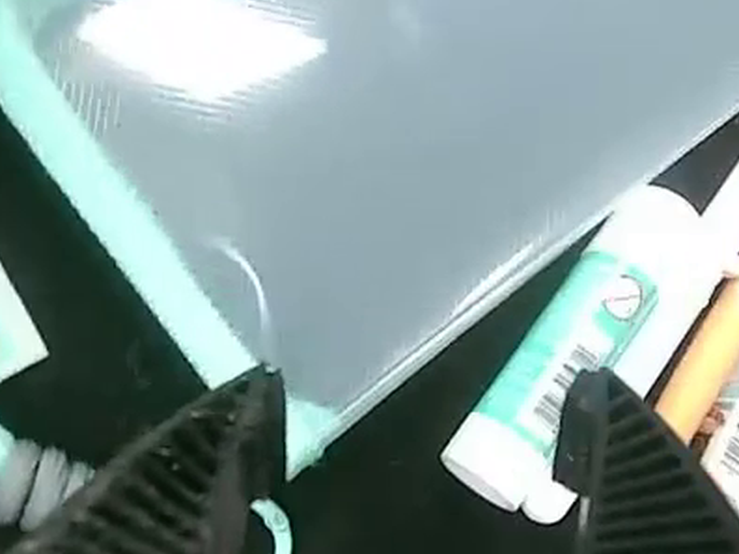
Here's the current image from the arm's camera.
Along the viewing direction, how far away is pixel (545, 163)?
20.1 centimeters.
In the actual world, the pouch at (454, 90) is how far from pixel (124, 549)?
14.1 centimeters.
Guess how far the pouch at (454, 90) is from the lens.
20.3 centimeters.
Straight-line distance, pixel (183, 498) to pixel (476, 77)?
13.5 centimeters.
